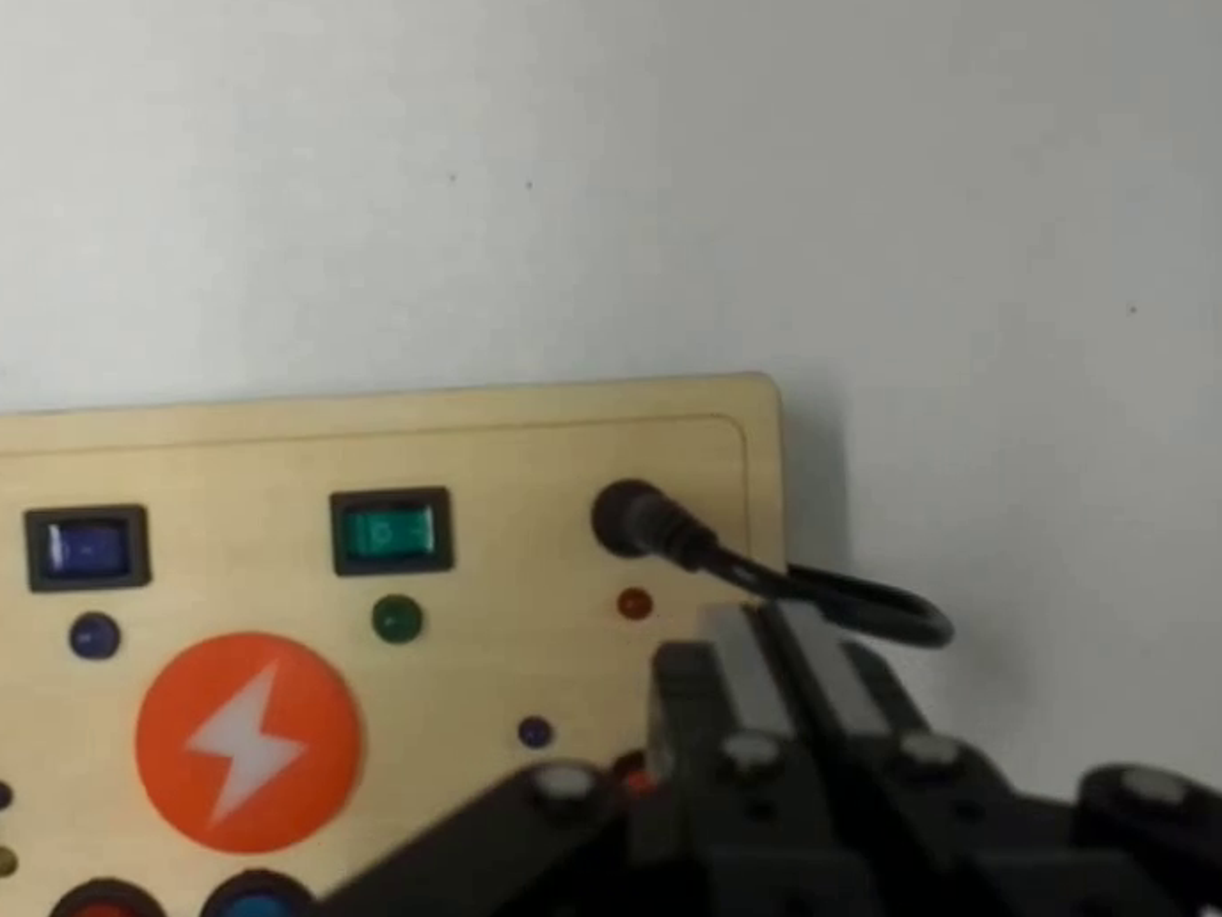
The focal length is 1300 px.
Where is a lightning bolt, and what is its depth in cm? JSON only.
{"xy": [226, 736], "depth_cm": 24.1}
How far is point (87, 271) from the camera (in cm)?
26.3
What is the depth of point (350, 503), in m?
0.236
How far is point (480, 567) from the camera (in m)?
0.237
